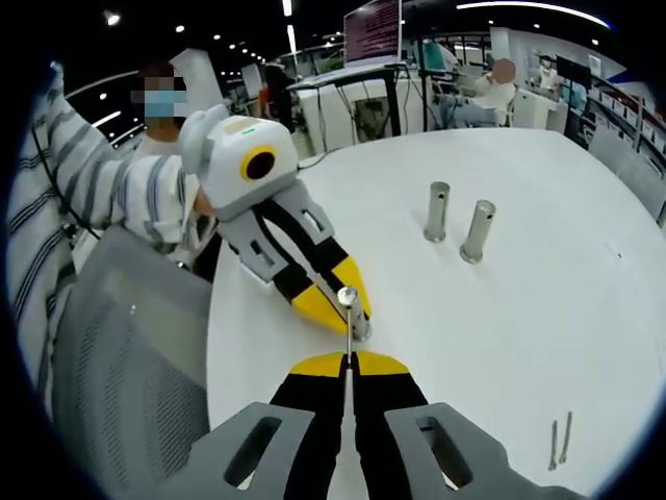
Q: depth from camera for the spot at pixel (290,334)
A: 18.8 cm
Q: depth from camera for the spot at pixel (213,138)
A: 11.2 cm
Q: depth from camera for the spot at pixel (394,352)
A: 16.1 cm
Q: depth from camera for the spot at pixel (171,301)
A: 19.0 cm
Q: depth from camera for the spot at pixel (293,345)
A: 18.1 cm
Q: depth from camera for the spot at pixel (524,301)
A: 15.7 cm
